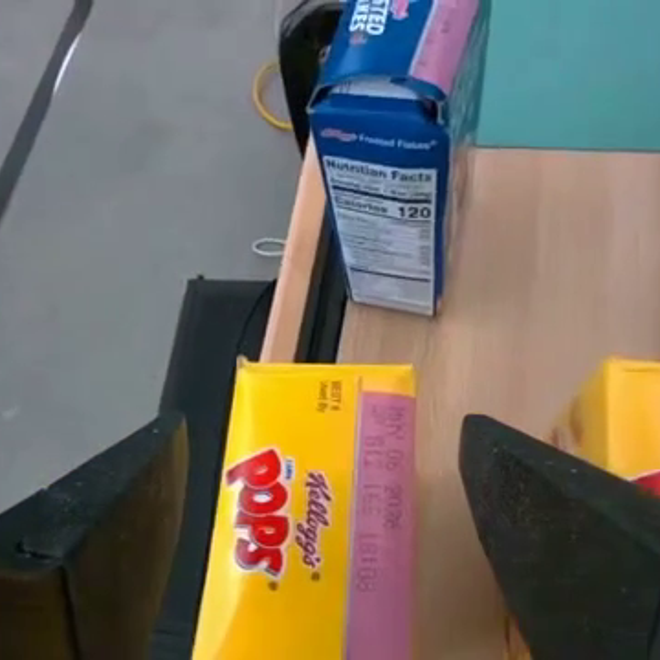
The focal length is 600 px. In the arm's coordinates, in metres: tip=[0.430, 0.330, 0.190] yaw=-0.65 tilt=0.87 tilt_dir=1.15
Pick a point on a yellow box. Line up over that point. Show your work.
Yellow box: at (310, 505)
Going straight down, the gripper lands at: (339, 461)
Gap right in the picture ≈ -0.006 m
Gap up in the picture ≈ -0.008 m
Picture right, in the arm's axes = (cos(yaw), sin(yaw)) = (cos(-0.65), sin(-0.65)) = (0.796, -0.605)
Picture up, in the arm's axes = (-sin(yaw), cos(yaw)) = (0.605, 0.796)
Move = gap right × picture right + gap up × picture up = -0.006 × (0.796, -0.605) + (-0.008) × (0.605, 0.796) = (-0.010, -0.003) m
Goal = tip + move = (0.430, 0.330) + (-0.010, -0.003) = (0.420, 0.327) m
Length of the move = √((-0.010)² + (-0.003)²) = 0.010 m
Lined up before the move (within 0.02 m)? 0.010 < 0.02, so yes
